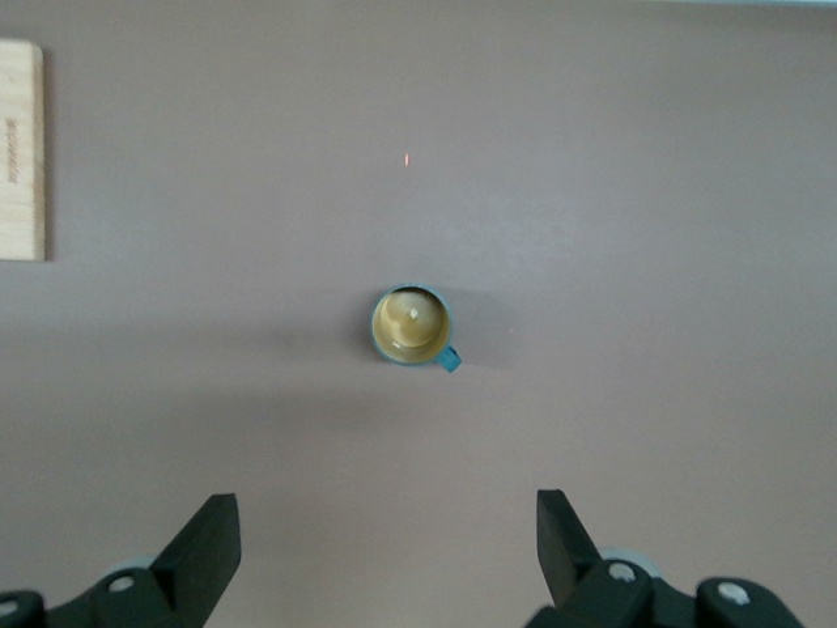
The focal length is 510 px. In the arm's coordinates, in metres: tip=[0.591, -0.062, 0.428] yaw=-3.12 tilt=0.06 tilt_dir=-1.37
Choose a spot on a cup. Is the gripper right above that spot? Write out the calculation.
Cup: pixel (411, 326)
Going straight down, the gripper lands at: (413, 345)
Error right in the picture ~ -0.002 m
Error up in the picture ~ 0.022 m
Picture right, in the arm's axes = (cos(yaw), sin(yaw)) = (cos(-3.12), sin(-3.12)) = (-1.000, -0.022)
Picture up, in the arm's axes = (-sin(yaw), cos(yaw)) = (0.022, -1.000)
Move = error right * picture right + error up * picture up = -0.002 * (-1.000, -0.022) + 0.022 * (0.022, -1.000) = (0.002, -0.022) m
Target = tip + move = (0.591, -0.062) + (0.002, -0.022) = (0.593, -0.084) m
Distance to move = sqrt(0.002**2 + (-0.022)**2) = 0.022 m
Lined up (within 0.02 m)? 0.022 >= 0.02, so no
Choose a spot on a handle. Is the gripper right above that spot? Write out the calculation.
Handle: pixel (449, 359)
Going straight down, the gripper lands at: (413, 345)
Error right in the picture ~ 0.041 m
Error up in the picture ~ -0.015 m
Picture right, in the arm's axes = (cos(yaw), sin(yaw)) = (cos(-3.12), sin(-3.12)) = (-1.000, -0.022)
Picture up, in the arm's axes = (-sin(yaw), cos(yaw)) = (0.022, -1.000)
Move = error right * picture right + error up * picture up = 0.041 * (-1.000, -0.022) + (-0.015) * (0.022, -1.000) = (-0.041, 0.014) m
Target = tip + move = (0.591, -0.062) + (-0.041, 0.014) = (0.550, -0.048) m
Distance to move = sqrt((-0.041)**2 + 0.014**2) = 0.043 m
Lined up (within 0.02 m)? 0.043 >= 0.02, so no
